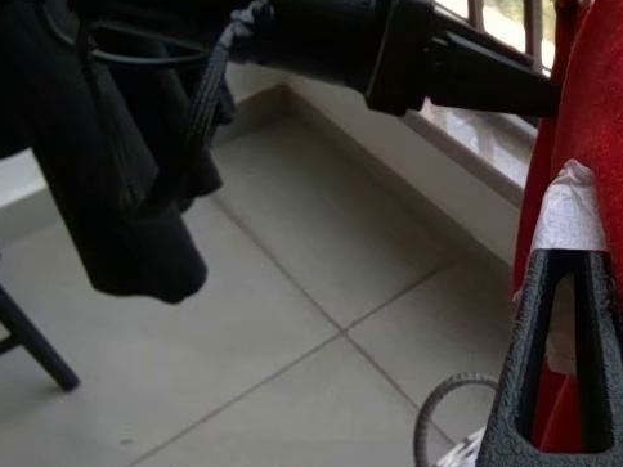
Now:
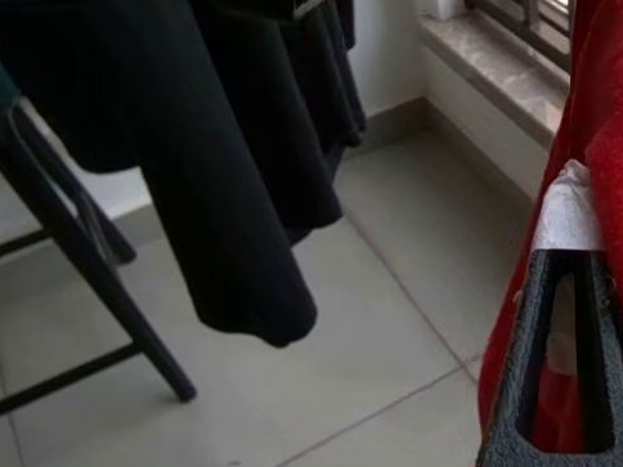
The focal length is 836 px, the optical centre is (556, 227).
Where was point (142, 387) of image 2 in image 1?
[21, 380]
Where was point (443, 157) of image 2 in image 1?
[309, 140]
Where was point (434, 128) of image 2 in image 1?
[296, 113]
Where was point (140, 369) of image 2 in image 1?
[19, 363]
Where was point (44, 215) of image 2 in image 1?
out of view
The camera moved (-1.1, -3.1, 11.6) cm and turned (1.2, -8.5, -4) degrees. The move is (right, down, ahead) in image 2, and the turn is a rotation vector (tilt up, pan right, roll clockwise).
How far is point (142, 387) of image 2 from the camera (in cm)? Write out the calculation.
Match in image 1: (21, 380)
Lens distortion: too large to triangulate
Estimated depth ~ 128.5 cm
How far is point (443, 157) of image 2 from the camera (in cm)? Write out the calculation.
Match in image 1: (309, 140)
Lens distortion: small
With the camera's turn undone = (309, 140) rotated by (-1.2, 8.5, 4) degrees = (445, 148)
Disparity in y = 148 - 157 = -9 px, too small to triangulate
Estimated depth ~ 168.1 cm
